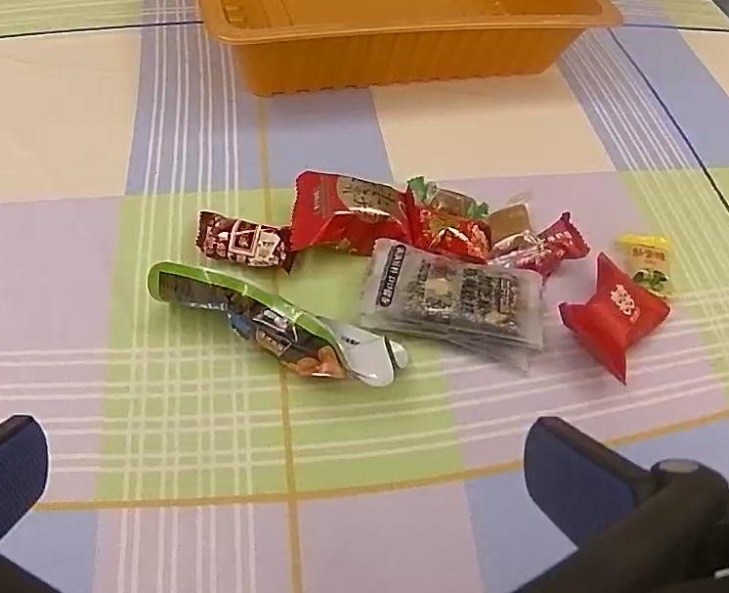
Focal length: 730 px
Need depth of the surface at (105, 490) from the camera. (Unit: centimeters) A rough figure will do. Answer in a sentence. I'd say 27 cm.
If I drew a straight line from the surface at (51, 194) to the surface at (190, 28), how long would it be in centimeters? A rough figure will do. Tell me briefly. Approximately 18 cm.
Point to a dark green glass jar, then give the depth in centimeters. I don't see the dark green glass jar anywhere in the frame.
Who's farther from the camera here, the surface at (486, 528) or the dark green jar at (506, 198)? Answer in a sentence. This image doesn't seem to have a dark green jar in it.
Estimate the distance between the camera and the empty orange tray at (390, 58). (Unit: centimeters) A rough figure will do. Answer in a sentence. It's 43 cm away.
